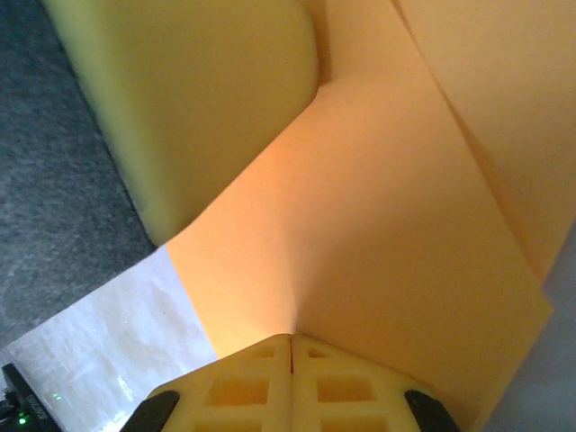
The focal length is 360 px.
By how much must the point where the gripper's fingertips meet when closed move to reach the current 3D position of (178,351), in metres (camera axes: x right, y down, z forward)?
(-0.044, 0.016, 0.045)

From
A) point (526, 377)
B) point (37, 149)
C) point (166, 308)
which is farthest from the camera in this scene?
point (166, 308)

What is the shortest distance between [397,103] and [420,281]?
0.033 m

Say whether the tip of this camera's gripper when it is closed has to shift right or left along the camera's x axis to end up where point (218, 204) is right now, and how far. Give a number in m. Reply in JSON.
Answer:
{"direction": "left", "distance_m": 0.020}

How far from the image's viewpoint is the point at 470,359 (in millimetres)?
65

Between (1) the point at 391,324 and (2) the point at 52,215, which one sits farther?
(1) the point at 391,324

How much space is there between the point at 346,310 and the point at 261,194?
34mm

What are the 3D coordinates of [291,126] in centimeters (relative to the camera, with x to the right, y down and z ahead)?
(0.1, -2.0, 7.5)

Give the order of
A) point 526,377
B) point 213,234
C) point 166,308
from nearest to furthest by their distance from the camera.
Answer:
point 526,377, point 213,234, point 166,308

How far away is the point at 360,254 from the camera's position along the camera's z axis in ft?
0.242

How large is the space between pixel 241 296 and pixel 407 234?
0.054 m

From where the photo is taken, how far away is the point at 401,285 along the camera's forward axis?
70mm

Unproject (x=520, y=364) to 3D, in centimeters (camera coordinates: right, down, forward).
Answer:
(4.0, 2.5, 6.0)

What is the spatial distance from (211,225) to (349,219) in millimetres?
46

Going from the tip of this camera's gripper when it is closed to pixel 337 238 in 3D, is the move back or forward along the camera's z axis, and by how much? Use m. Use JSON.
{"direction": "back", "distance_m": 0.017}

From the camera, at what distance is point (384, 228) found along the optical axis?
0.069 metres

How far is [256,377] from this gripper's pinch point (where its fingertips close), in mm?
24

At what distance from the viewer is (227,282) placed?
0.105m

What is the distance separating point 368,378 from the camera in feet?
0.225

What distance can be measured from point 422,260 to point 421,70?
33 millimetres

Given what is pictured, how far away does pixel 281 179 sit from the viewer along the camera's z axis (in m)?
0.081

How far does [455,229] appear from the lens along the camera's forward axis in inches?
2.37

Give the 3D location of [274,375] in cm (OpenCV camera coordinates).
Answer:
(-0.3, 3.1, 6.9)

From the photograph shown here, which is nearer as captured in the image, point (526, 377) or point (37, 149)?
point (37, 149)

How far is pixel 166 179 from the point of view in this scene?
43 millimetres

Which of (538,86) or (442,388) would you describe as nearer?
(538,86)

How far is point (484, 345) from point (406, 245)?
22 mm
